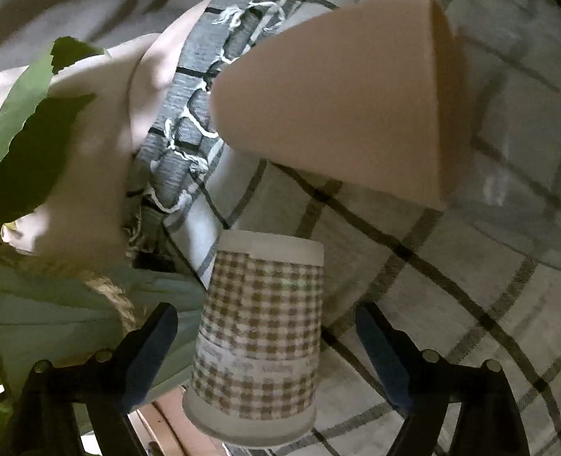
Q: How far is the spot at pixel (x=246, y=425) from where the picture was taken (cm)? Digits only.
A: 7.9
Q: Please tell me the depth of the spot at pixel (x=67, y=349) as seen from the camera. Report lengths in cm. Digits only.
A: 8.1
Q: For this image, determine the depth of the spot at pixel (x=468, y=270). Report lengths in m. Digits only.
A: 0.083
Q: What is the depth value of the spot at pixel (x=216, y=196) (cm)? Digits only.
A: 19.1
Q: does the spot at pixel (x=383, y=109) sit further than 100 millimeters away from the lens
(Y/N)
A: N
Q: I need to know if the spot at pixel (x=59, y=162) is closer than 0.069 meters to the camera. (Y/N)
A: N
